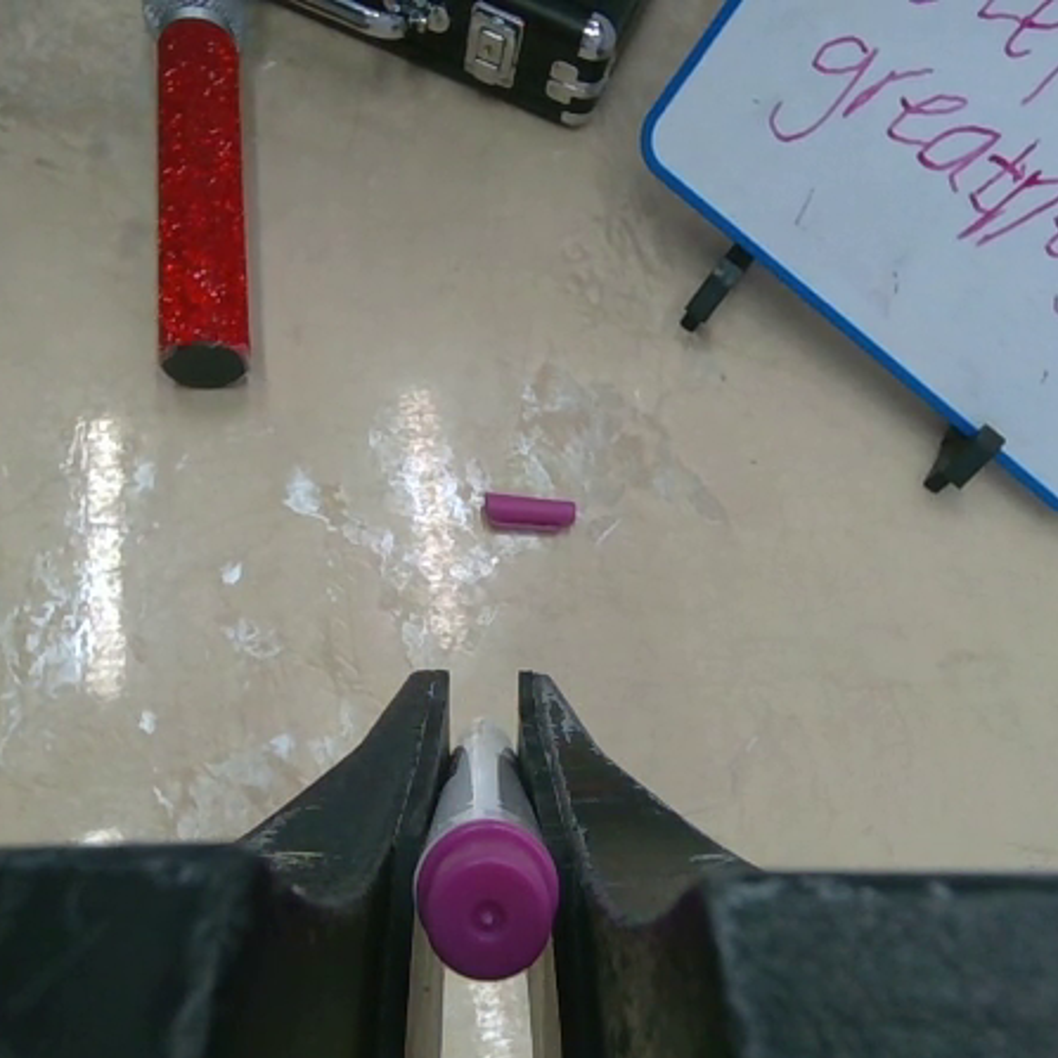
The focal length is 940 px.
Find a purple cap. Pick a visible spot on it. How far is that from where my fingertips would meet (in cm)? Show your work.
Where the fingertips would meet: pixel (485, 694), depth: about 14.9 cm
Purple cap: pixel (488, 881), depth: about 8.1 cm
Forward = object depth - fingertip depth = 8.1 - 14.9 = -6.8 cm
Right of the fingertips: about 0.1 cm
Down from the fingertips: about 0.8 cm
Total distance = sqrt(forward^2 + right^2 + down^2) = sqrt((-6.8)^2 + 0.1^2 + 0.8^2) = 6.8 cm
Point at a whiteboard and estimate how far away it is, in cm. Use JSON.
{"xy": [988, 178], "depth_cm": 43.4}
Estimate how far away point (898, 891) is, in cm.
3.4
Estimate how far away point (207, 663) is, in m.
0.38
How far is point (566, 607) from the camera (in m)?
0.42
